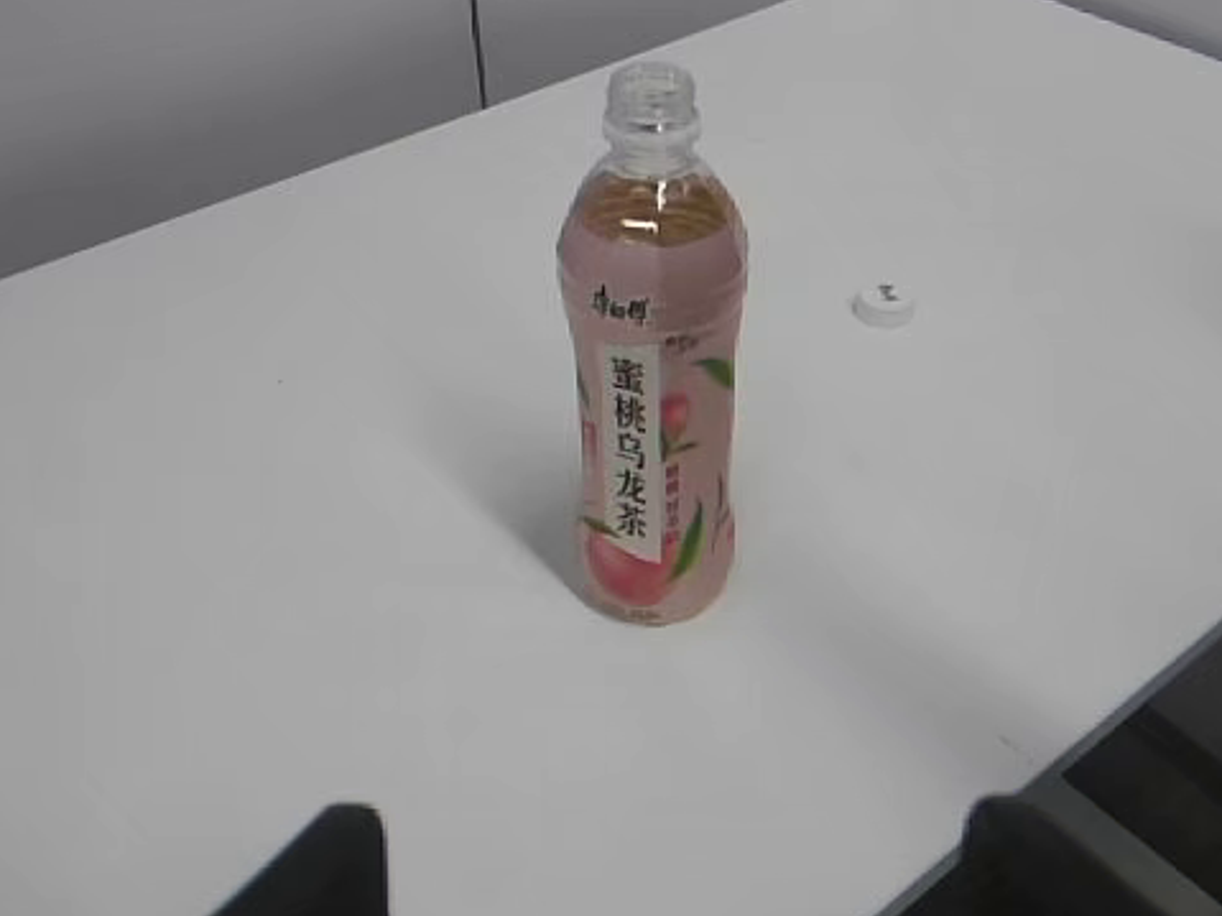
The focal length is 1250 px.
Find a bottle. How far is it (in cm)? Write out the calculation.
Location: (654, 243)
Endpoints: (575, 344), (733, 344)
Apparent size = 733 − 575 = 158 px
Real size ≈ 5.2 cm
Distance = focal length × real size ÷ apparent size = 1250 × 5.2 ÷ 158 = 41.1 cm
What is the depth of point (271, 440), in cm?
58.8
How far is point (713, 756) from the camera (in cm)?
45.1
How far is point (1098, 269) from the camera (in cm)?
68.7
